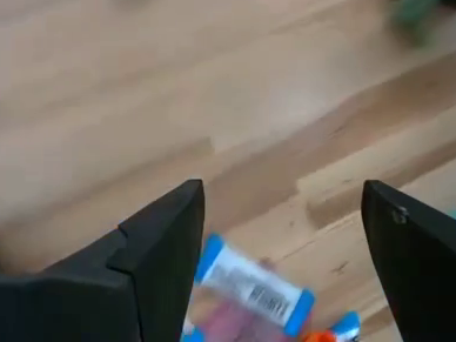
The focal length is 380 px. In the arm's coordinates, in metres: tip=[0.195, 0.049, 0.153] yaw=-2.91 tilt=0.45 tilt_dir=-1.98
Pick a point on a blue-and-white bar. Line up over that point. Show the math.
Blue-and-white bar: at (253, 288)
Going straight down, the gripper lands at: (202, 163)
Offset right in the image ≈ 0.035 m
Offset up in the image ≈ -0.090 m
Image right, in the arm's axes = (cos(yaw), sin(yaw)) = (cos(-2.91), sin(-2.91)) = (-0.973, -0.230)
Image up, in the arm's axes = (-sin(yaw), cos(yaw)) = (0.230, -0.973)
Move = offset right × image right + offset up × image up = 0.035 × (-0.973, -0.230) + (-0.090) × (0.230, -0.973) = (-0.055, 0.080) m
New position = tip + move = (0.195, 0.049) + (-0.055, 0.080) = (0.140, 0.129) m
Length of the move = √((-0.055)² + 0.080²) = 0.097 m
Lined up before the move (within 0.02 m)? 0.097 ≥ 0.02, so no
